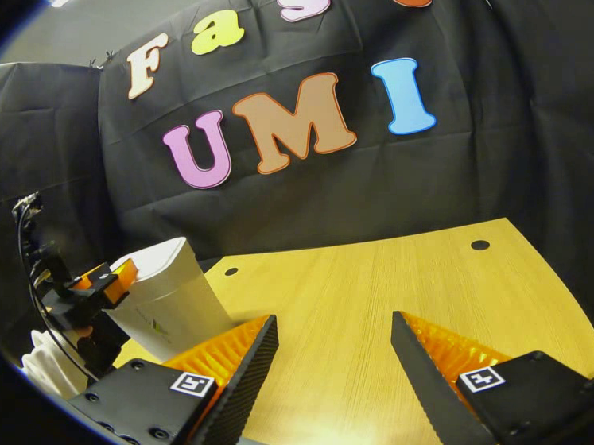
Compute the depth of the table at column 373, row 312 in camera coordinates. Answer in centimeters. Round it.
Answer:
52 centimeters.
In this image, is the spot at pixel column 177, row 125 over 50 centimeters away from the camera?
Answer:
Yes.
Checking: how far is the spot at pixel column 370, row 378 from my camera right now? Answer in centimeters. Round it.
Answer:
35 centimeters.
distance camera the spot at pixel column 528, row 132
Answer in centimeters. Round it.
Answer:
57 centimeters.
